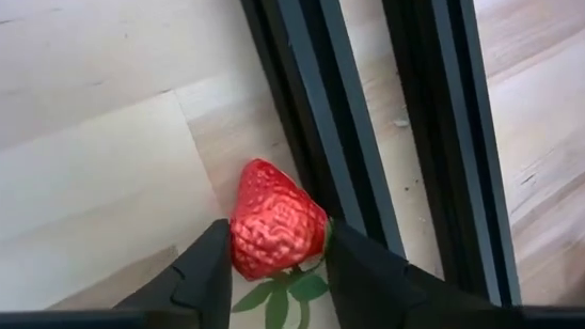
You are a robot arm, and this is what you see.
Reading the photo row by row from the bottom, which of the red strawberry located at (277, 225) or the black rail located at (342, 124) would you reach first?
the red strawberry
If rows were numbered upward starting from the bottom edge, which of the black rail located at (342, 124) or the red strawberry located at (277, 225) would be in a lower-numbered row?
the red strawberry
